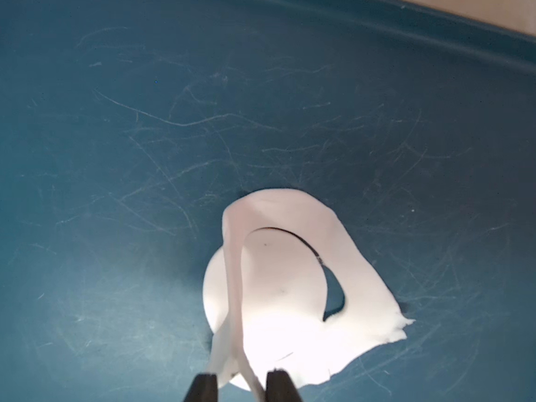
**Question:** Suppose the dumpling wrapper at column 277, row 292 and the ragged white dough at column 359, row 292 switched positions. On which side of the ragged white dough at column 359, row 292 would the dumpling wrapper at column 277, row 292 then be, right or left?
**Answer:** right

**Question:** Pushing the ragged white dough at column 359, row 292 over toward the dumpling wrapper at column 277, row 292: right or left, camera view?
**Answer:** left

